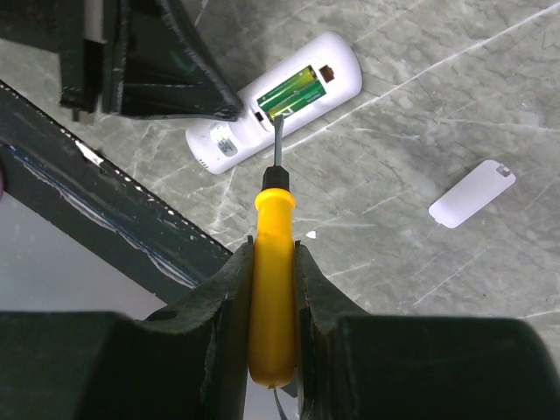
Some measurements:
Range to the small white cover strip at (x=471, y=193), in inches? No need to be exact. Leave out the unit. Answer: 10
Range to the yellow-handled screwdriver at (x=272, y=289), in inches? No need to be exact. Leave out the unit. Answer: 4
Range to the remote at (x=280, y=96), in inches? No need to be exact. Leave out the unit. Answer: 9
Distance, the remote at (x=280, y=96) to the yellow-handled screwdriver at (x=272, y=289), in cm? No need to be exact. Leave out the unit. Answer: 16
